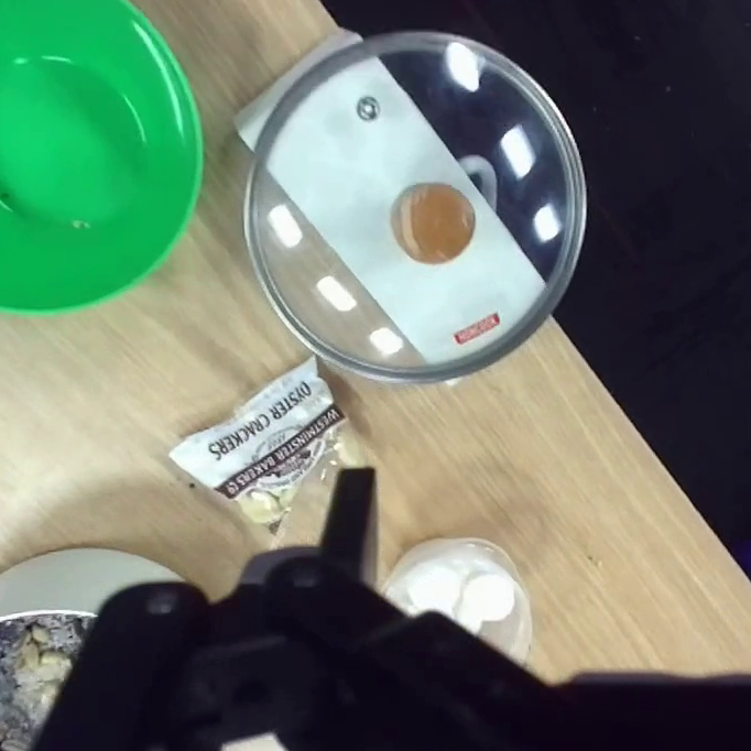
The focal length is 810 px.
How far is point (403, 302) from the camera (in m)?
0.418
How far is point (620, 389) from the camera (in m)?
1.287
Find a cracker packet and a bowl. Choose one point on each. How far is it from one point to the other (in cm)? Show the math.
Cracker packet: at (272, 453), depth ≈ 46.8 cm
Bowl: at (13, 130), depth ≈ 41.7 cm
Gap in the image plane ≈ 20.9 cm
Depth gap = 46.8 − 41.7 = 5.1 cm
Straight-line distance = √(gap in the image plane² + depth gap²) = √(20.9² + 5.1²) = 21.5 cm
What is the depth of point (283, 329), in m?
0.472
